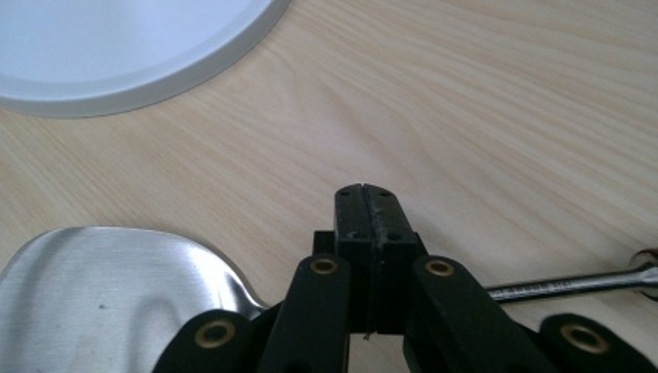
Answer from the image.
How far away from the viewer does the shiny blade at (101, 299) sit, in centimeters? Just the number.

10.9

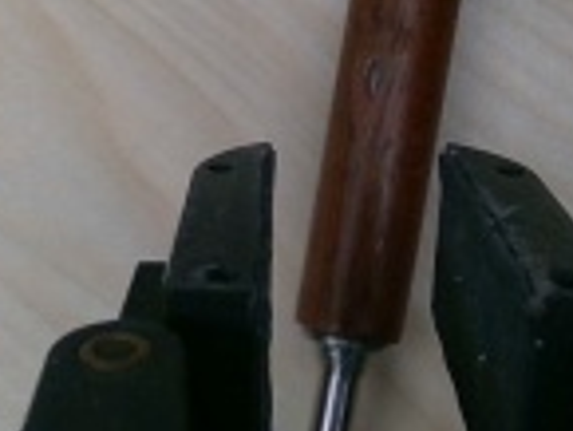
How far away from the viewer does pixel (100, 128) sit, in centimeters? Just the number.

15.2

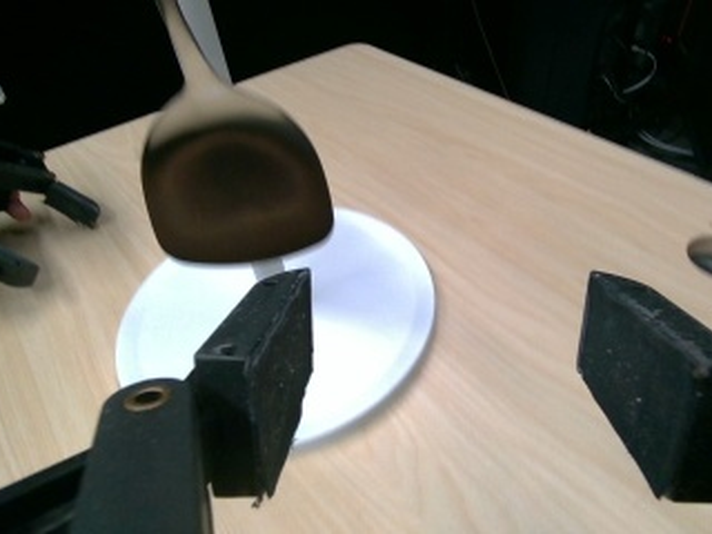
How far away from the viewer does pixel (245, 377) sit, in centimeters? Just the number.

6.7

